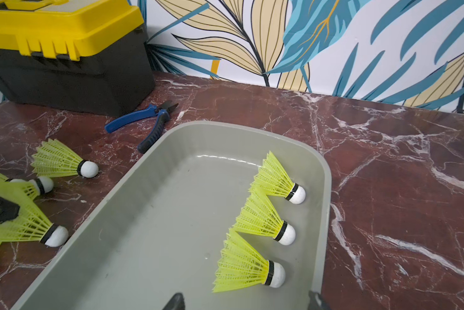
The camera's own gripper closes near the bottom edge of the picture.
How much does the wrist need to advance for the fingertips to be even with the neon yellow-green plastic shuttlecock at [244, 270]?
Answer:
Looks like 10.4 cm.
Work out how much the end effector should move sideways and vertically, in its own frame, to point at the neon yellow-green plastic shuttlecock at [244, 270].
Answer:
Move 0.2 cm left and 9.5 cm down.
